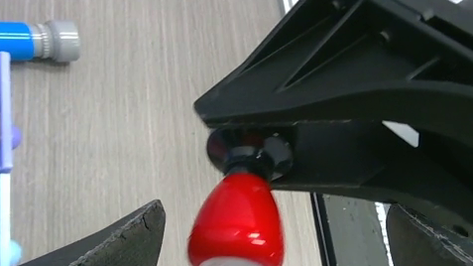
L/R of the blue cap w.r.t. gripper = Left.
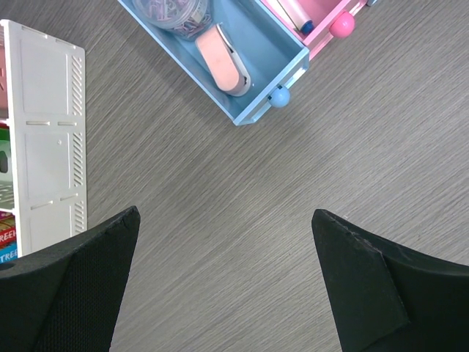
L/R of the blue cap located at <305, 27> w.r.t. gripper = Right.
